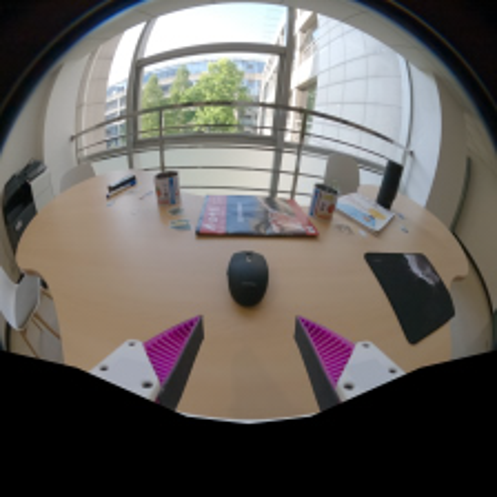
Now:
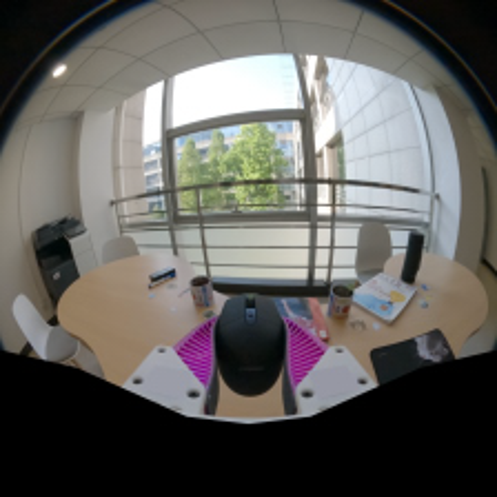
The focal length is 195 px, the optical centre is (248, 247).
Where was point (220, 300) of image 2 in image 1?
[189, 198]
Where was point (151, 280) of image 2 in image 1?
[110, 190]
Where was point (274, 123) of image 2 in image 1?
[249, 55]
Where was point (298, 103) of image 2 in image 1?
[279, 40]
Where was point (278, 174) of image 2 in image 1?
[248, 98]
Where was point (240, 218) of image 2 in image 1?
[201, 139]
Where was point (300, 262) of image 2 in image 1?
[261, 185]
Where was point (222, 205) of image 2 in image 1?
[185, 125]
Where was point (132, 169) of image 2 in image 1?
[94, 105]
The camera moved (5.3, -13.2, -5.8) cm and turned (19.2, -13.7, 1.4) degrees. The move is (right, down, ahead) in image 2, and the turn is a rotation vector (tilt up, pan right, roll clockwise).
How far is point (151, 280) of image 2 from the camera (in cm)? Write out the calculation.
Same point in image 1: (110, 190)
Lens distortion: too large to triangulate
Depth ≈ 77.7 cm
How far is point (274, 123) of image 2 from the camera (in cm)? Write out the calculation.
Same point in image 1: (249, 55)
Lens distortion: too large to triangulate
Depth ≈ 159.2 cm
